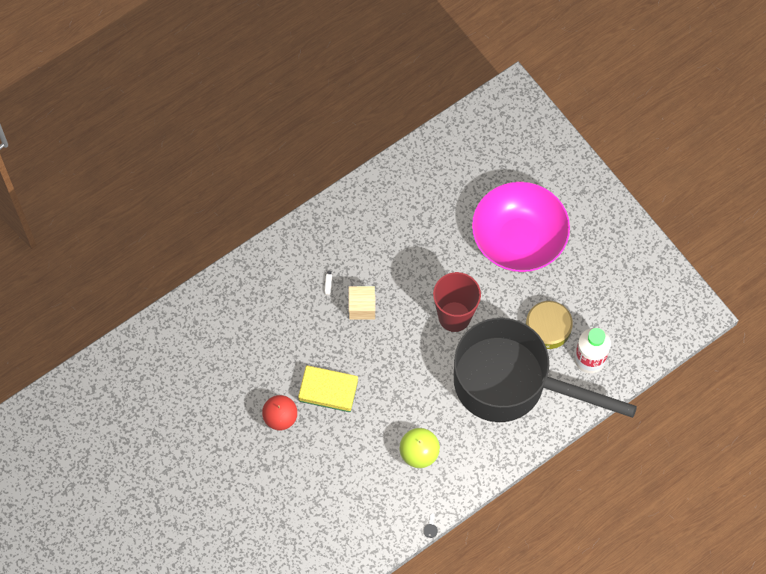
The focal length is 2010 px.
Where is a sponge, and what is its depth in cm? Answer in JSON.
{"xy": [328, 389], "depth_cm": 364.0}
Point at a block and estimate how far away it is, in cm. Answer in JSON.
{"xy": [361, 303], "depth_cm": 367.9}
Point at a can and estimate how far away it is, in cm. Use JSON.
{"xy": [550, 323], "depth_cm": 368.0}
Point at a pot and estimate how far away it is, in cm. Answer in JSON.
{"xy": [512, 373], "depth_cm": 367.7}
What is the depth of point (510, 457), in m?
3.623
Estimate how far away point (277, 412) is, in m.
3.590
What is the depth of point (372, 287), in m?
3.690
